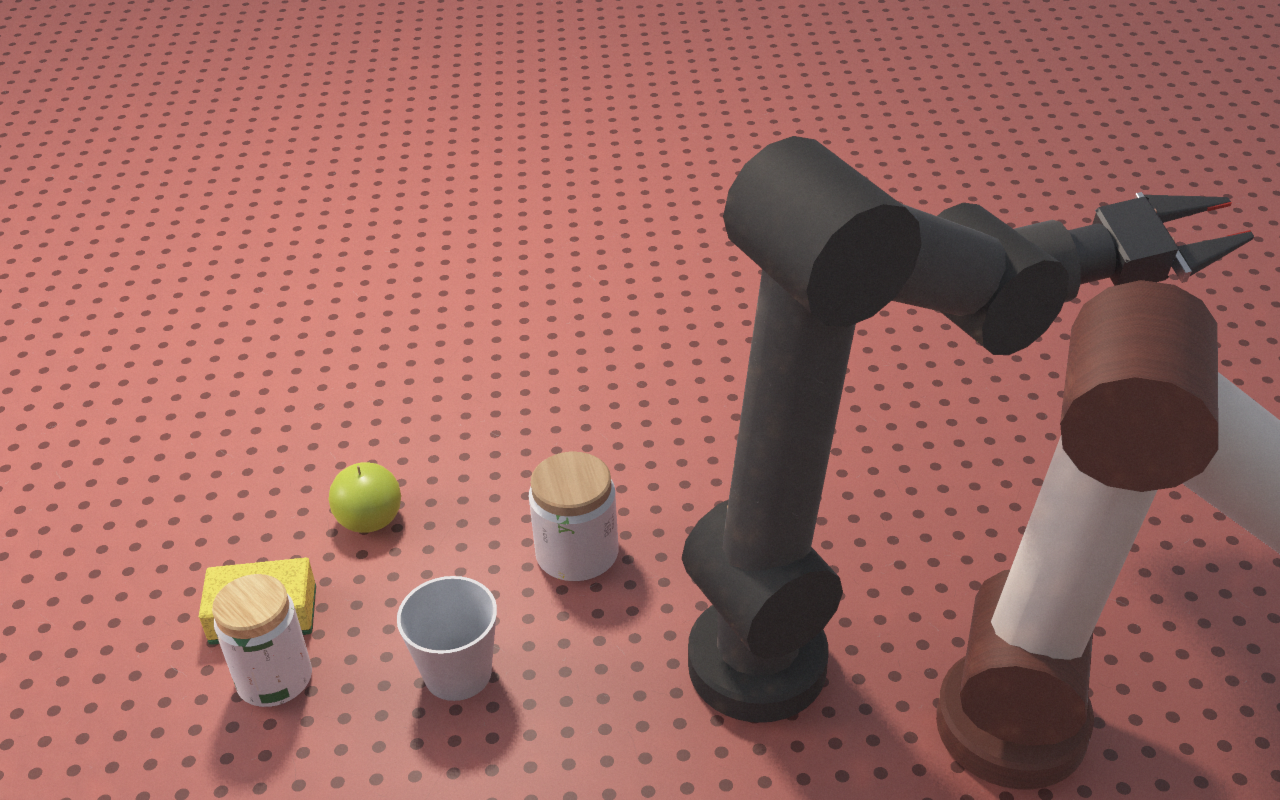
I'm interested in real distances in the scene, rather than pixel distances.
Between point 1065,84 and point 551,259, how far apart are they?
84.1 cm

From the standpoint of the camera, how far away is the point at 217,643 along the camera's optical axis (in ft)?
4.237

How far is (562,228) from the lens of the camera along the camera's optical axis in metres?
1.793

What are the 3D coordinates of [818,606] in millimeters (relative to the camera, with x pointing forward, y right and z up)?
(1148, 147, -171)

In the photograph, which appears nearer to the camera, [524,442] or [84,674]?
[84,674]

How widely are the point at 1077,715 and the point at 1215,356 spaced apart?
32.4 centimetres

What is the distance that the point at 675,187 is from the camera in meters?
1.858

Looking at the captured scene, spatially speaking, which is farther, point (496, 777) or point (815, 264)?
point (496, 777)

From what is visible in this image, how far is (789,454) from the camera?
3.422ft

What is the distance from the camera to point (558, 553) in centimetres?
130.9

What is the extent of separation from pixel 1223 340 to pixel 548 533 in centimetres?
82.5

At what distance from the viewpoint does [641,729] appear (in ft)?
3.962

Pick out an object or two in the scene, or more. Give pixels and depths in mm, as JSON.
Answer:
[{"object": "cup", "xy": [449, 627], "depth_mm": 1264}]

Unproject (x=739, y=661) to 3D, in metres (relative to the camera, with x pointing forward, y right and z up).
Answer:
(1.199, 0.086, -0.225)

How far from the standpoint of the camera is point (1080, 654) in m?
1.089

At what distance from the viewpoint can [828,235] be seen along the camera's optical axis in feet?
2.947

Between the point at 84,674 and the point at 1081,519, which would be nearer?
the point at 1081,519

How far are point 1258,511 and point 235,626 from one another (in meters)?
0.801
